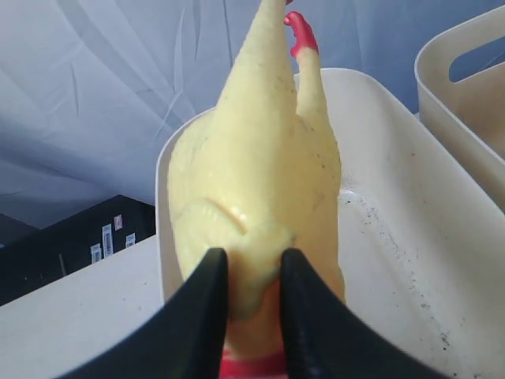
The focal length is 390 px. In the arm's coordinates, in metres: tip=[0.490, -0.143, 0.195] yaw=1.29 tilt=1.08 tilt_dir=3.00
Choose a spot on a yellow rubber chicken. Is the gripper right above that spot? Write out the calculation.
Yellow rubber chicken: at (260, 181)
Going straight down, the gripper lands at: (256, 276)
Error right in the image ≈ 0.007 m
Error up in the image ≈ 0.018 m
Image right, in the arm's axes = (cos(yaw), sin(yaw)) = (cos(1.29), sin(1.29)) = (0.277, 0.961)
Image up, in the arm's axes = (-sin(yaw), cos(yaw)) = (-0.961, 0.277)
Move = error right * image right + error up * image up = 0.007 * (0.277, 0.961) + 0.018 * (-0.961, 0.277) = (-0.015, 0.012) m
Goal = tip + move = (0.490, -0.143) + (-0.015, 0.012) = (0.475, -0.131) m
Distance to move = sqrt((-0.015)^2 + 0.012^2) = 0.019 m
Lined up (within 0.02 m)? 0.019 < 0.02, so yes
